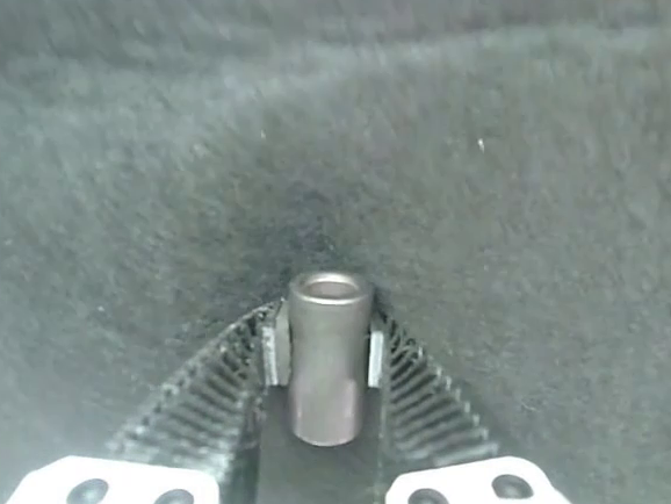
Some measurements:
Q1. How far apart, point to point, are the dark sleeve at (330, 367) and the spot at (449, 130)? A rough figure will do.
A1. 61 mm

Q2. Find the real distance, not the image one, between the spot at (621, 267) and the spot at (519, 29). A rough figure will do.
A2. 58 mm

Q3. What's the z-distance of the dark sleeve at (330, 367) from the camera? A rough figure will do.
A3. 123 mm

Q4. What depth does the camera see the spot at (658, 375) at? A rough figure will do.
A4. 129 mm

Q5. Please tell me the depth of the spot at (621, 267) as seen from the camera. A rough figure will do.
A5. 123 mm

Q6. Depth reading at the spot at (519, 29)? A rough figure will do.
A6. 109 mm

